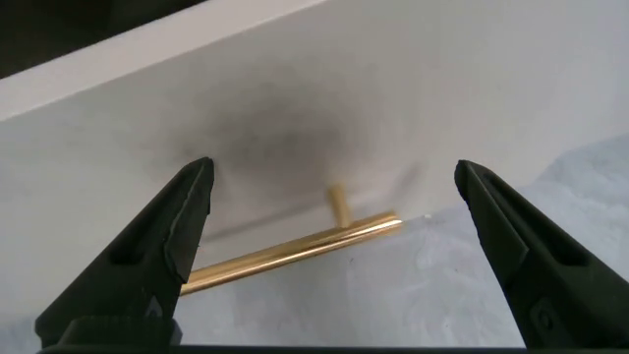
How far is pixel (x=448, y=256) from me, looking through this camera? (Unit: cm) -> Pixel (x=448, y=256) sits about 61.2 cm away.
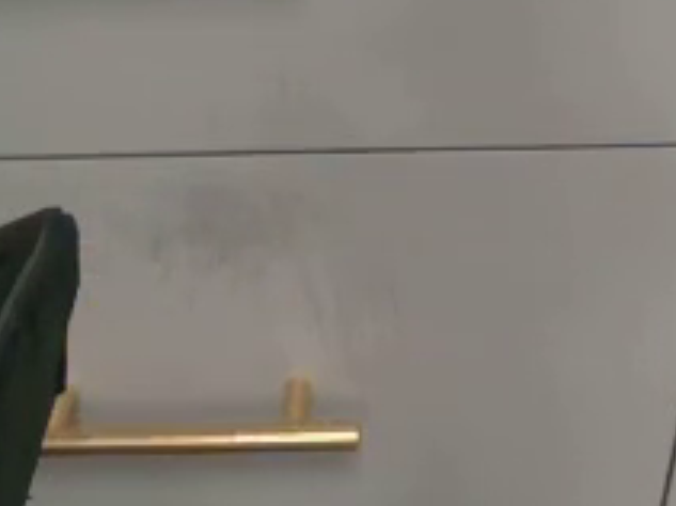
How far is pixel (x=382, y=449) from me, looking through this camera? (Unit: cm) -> Pixel (x=382, y=449) sits about 44.9 cm away.
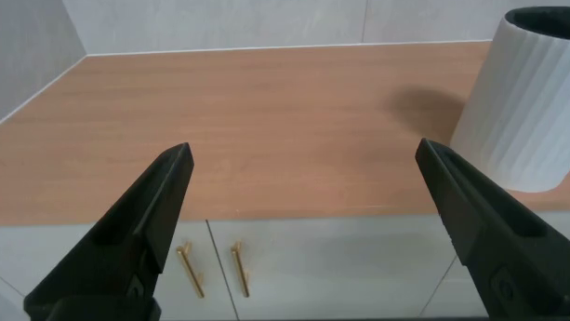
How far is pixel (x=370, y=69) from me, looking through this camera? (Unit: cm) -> Pixel (x=370, y=69) sits about 75.9 cm away.
